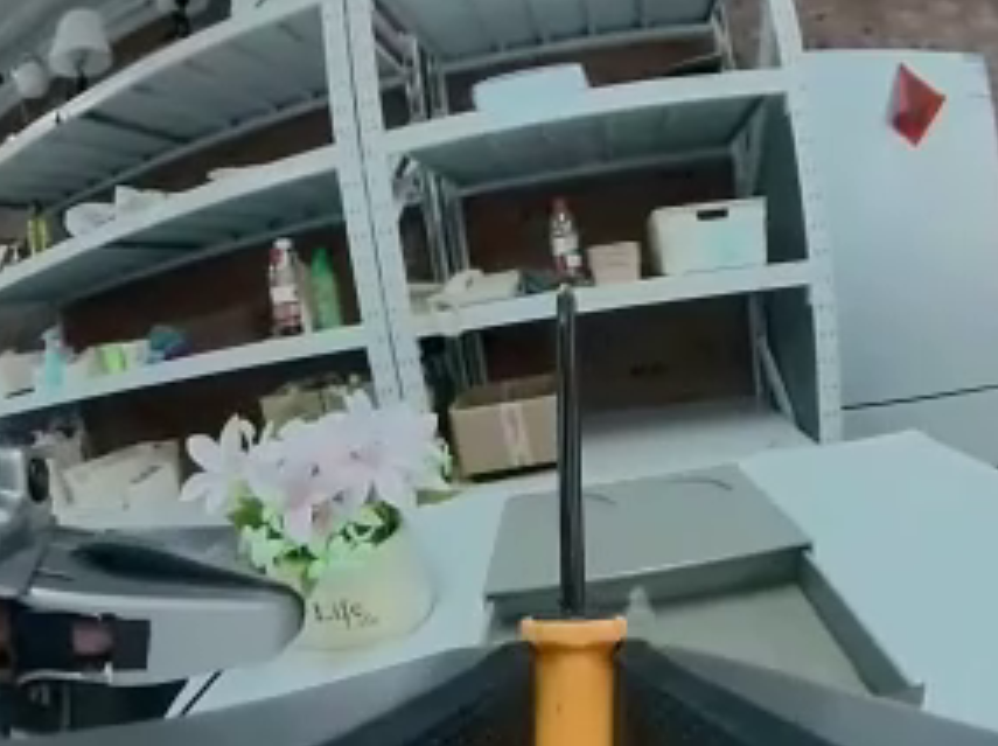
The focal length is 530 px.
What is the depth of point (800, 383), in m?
1.31
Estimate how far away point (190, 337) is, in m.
1.26
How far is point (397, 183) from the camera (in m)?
1.24
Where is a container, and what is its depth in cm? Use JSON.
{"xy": [698, 236], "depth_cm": 109.2}
